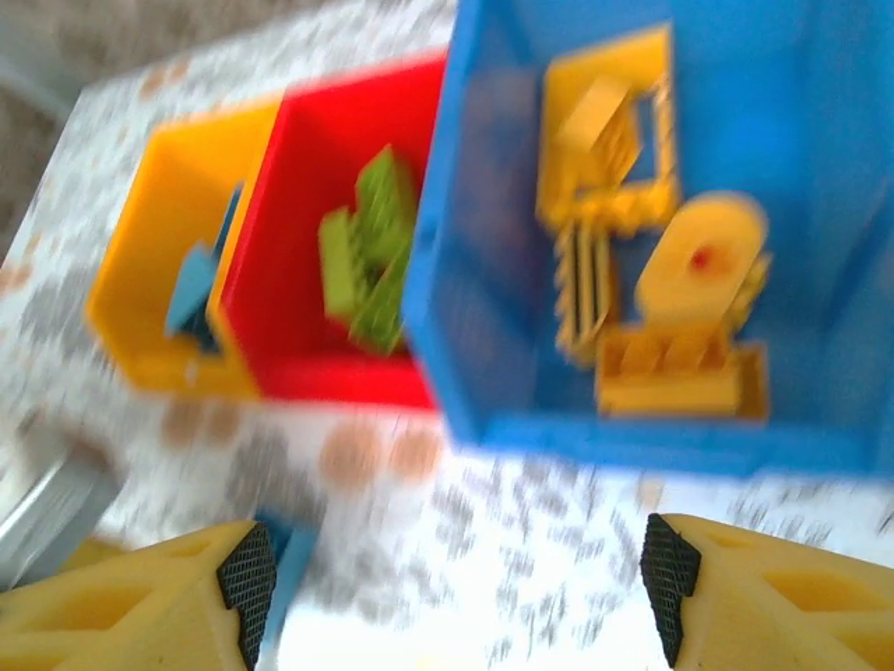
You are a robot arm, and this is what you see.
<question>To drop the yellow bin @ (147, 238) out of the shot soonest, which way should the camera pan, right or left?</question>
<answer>right</answer>
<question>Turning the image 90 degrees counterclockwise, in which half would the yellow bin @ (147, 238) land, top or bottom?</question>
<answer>bottom</answer>
